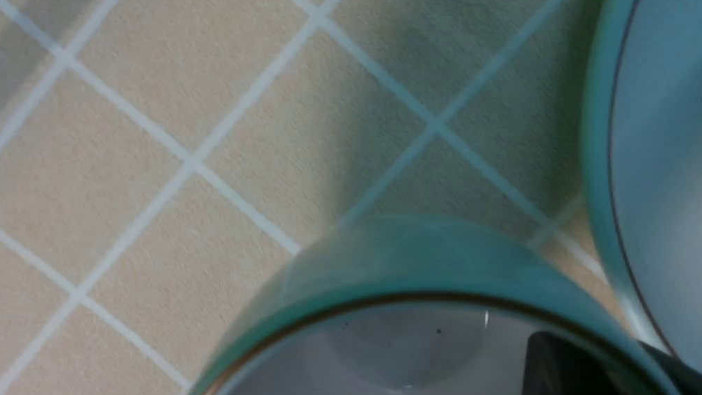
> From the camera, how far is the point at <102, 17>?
Somewhere near 14.5 cm.
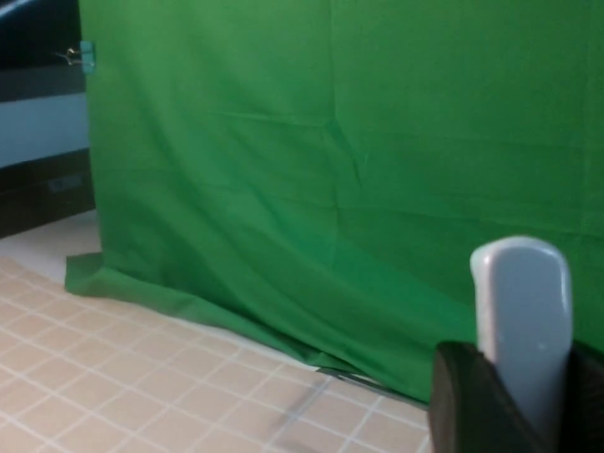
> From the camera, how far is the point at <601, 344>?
Somewhere near 39.0 cm.
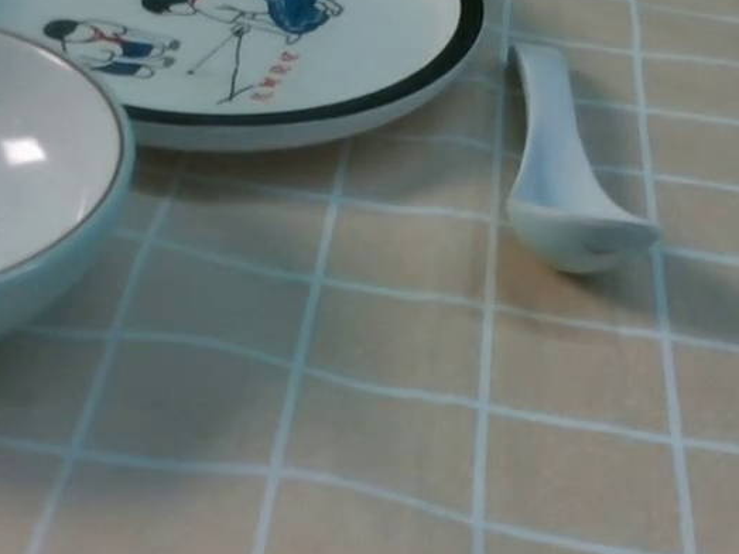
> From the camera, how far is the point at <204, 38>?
Somewhere near 44.0 cm.
